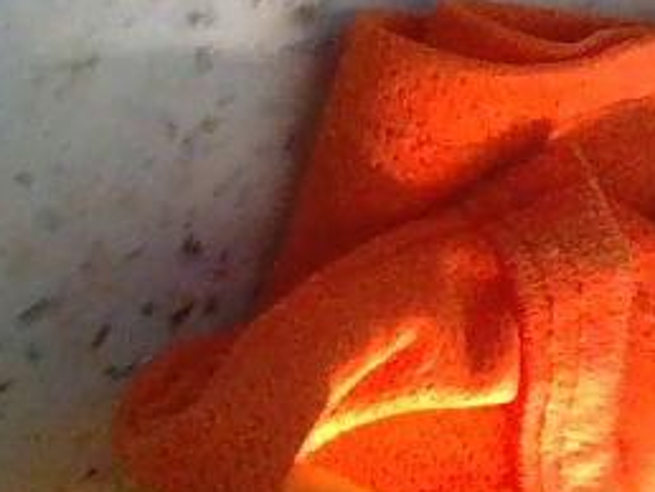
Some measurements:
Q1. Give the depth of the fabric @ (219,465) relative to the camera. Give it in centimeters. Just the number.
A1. 8.1

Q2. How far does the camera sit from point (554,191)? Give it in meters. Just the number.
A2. 0.102

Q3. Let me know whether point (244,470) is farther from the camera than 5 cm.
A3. yes

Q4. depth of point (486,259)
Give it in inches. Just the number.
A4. 3.8

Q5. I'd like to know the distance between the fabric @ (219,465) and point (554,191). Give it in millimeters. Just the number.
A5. 44

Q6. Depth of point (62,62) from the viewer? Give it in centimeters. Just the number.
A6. 7.7

